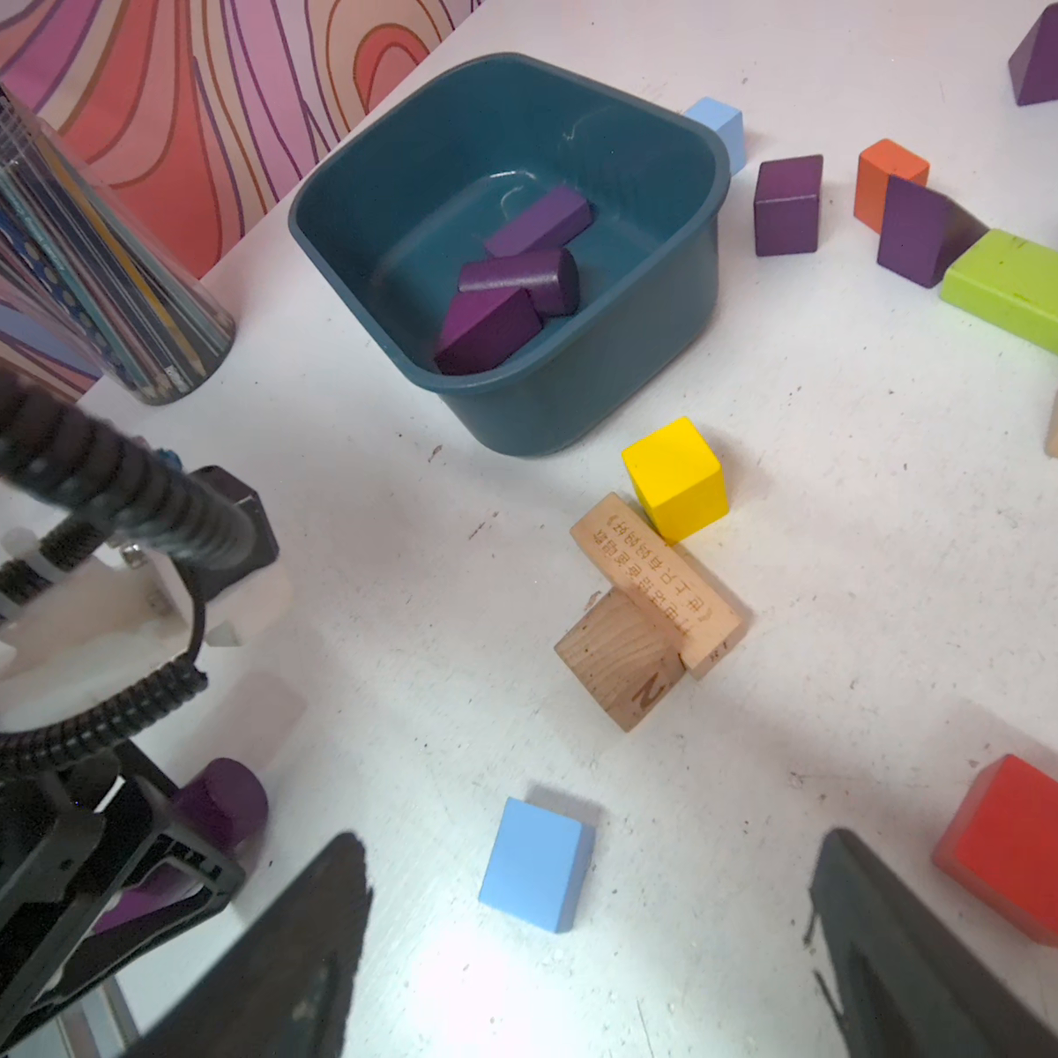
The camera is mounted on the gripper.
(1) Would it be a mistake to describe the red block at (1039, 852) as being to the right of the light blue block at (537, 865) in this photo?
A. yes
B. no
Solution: B.
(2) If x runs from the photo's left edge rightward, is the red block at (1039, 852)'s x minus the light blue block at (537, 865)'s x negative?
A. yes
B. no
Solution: B.
